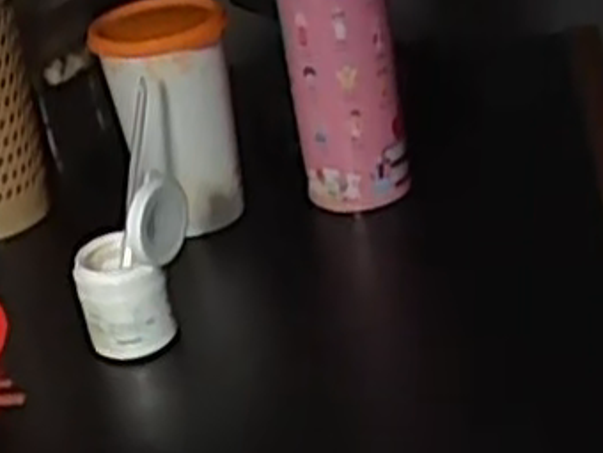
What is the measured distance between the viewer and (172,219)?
0.58 m

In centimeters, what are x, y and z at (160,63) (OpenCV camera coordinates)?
(-7.4, -8.5, 62.8)

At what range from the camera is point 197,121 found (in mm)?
657

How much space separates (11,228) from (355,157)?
0.22 meters

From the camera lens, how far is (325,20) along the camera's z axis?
2.067 feet

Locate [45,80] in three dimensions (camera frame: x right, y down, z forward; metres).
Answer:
(-0.166, -0.094, 0.781)

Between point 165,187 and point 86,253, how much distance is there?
0.202 ft

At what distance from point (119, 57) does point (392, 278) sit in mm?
226

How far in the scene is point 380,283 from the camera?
0.75 meters

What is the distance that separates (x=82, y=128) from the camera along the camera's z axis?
2.611 feet

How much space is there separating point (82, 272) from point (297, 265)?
175mm

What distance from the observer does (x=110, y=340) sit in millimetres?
593

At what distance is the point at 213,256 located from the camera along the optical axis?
709 millimetres

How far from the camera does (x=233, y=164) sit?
69.1 centimetres

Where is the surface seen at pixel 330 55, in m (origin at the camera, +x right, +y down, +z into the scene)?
(0.016, -0.091, 0.641)

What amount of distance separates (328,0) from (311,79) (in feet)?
0.16

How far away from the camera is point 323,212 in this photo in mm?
704
